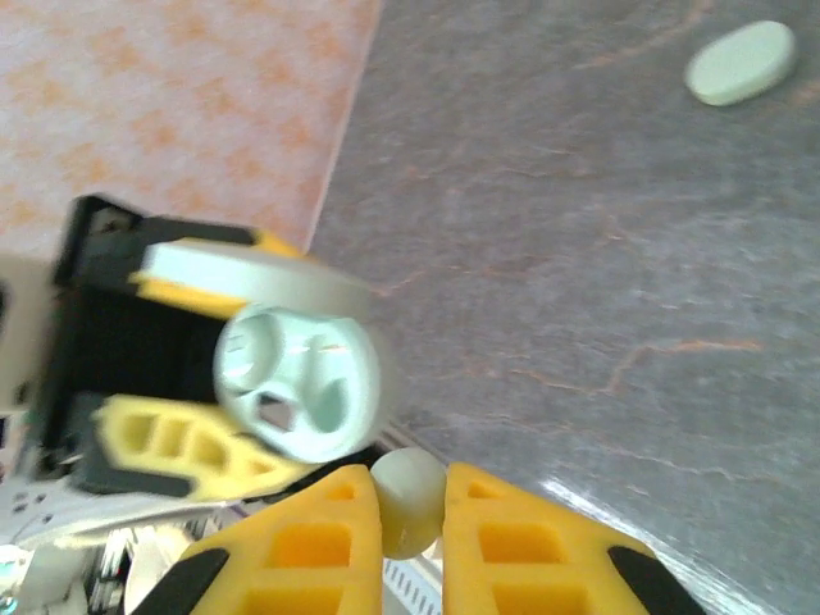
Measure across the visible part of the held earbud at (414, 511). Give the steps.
Real size: about 1.8 cm
Opposite edges: (404, 449), (421, 553)
Apparent size = sqrt((421 - 404)^2 + (553 - 449)^2) = 105 px
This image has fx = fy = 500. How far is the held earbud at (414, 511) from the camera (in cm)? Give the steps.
Distance from the camera = focal length * real size / apparent size = 500 * 1.8 / 105 = 8.6 cm
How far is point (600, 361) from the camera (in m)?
0.394
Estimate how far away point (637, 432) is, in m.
0.365
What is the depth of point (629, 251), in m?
0.392
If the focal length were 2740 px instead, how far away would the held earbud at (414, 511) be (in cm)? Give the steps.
Distance from the camera = focal length * real size / apparent size = 2740 * 1.8 / 105 = 47.0 cm
